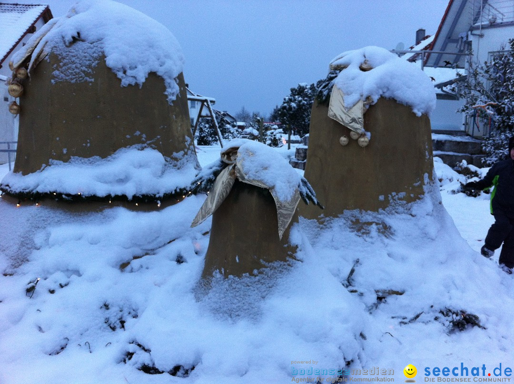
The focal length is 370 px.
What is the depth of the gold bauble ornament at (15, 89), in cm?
323.8
